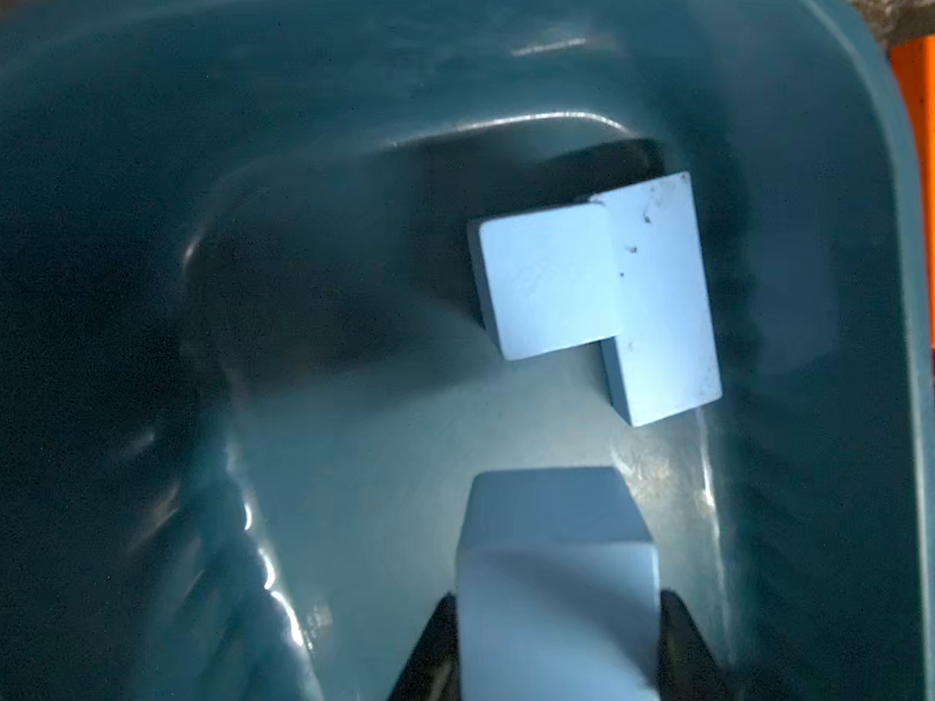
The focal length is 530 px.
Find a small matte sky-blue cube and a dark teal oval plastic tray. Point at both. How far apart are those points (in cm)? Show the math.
Small matte sky-blue cube: at (557, 561), depth ≈ 8.0 cm
Dark teal oval plastic tray: at (178, 393), depth ≈ 12.8 cm
Difference in the image plane ≈ 9.2 cm
Depth difference = 12.8 - 8.0 = 4.8 cm
Straight-line distance = √(difference in the image plane² + depth difference²) = √(9.2² + 4.8²) = 10.4 cm
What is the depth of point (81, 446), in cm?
10.1
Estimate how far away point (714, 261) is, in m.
0.147
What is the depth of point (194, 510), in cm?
13.0
